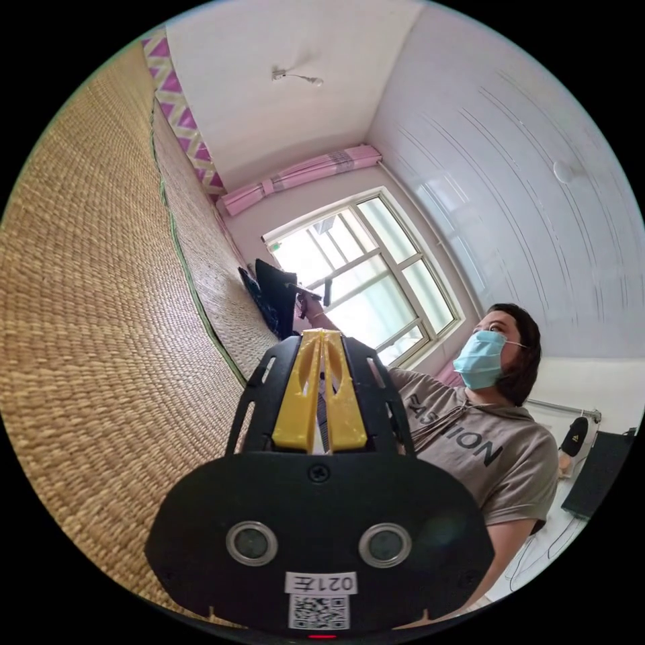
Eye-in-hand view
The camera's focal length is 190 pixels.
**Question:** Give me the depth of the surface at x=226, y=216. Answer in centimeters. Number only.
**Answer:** 226.6

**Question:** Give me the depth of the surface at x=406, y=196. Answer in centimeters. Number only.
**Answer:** 275.7

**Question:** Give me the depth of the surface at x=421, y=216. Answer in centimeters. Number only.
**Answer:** 278.7

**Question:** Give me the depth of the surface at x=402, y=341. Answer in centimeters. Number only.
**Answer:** 298.1

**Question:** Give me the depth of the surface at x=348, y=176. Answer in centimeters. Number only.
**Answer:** 261.8

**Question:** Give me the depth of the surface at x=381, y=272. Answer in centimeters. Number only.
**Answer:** 290.9

